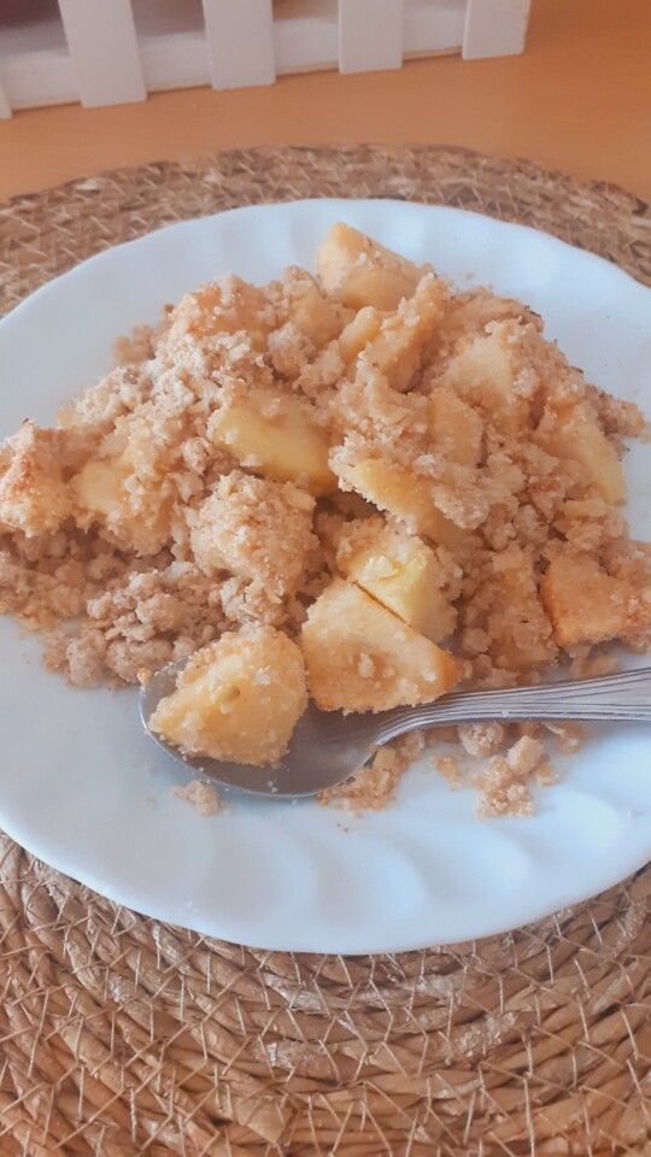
Quick one: is the golden apple piece @ (236, 699) under 7cm wide? Answer yes or no. yes
